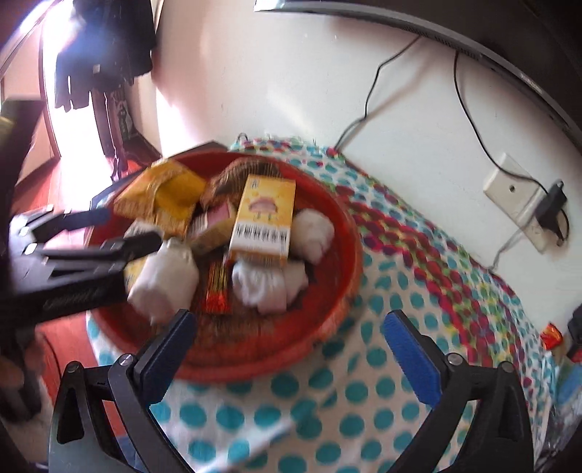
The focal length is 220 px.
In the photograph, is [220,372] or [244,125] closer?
[220,372]

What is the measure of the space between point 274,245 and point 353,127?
0.350 m

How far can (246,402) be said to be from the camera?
162mm

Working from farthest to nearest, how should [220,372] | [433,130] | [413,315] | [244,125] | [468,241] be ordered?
[244,125], [468,241], [433,130], [413,315], [220,372]

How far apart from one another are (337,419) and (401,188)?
0.410 m

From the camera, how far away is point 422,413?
163 mm

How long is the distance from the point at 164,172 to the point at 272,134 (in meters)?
0.409

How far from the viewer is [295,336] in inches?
8.28

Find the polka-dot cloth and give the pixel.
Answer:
[364,400]

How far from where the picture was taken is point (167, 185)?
22.9 centimetres

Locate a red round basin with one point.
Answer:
(338,287)

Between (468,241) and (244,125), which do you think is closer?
(468,241)

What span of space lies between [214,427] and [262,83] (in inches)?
27.15

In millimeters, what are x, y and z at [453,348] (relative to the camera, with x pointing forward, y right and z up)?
(217, 218, -133)

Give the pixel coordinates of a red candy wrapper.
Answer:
(551, 337)

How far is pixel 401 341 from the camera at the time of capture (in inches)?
3.32

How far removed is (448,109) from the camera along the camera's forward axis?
0.251 m

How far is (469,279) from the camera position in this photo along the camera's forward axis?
29.9 centimetres

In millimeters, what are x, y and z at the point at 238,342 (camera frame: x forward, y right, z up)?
(197, -49, -89)

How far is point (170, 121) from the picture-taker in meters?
0.978

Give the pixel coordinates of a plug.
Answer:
(524, 204)
